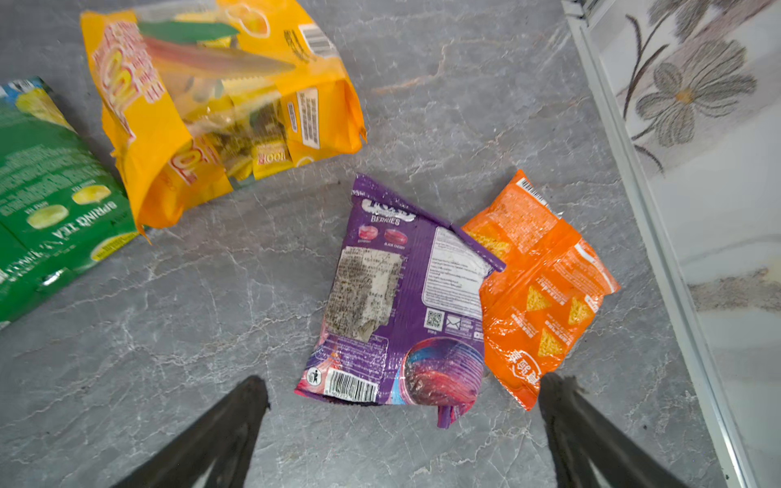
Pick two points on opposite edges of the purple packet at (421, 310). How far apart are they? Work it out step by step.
Physical span: about 10.7 cm
Edge pixels: (332, 285), (482, 328)
Span in pixels = sqrt((482 - 332)^2 + (328 - 285)^2) = 156 px
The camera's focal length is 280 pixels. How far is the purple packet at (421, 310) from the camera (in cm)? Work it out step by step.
Depth = focal length * physical span / span in pixels = 280 * 10.7 / 156 = 19.2 cm
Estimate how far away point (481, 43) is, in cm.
32.5
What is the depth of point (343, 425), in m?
0.195
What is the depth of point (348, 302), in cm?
19.2
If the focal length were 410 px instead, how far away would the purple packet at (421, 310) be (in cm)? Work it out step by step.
Depth = focal length * physical span / span in pixels = 410 * 10.7 / 156 = 28.1 cm
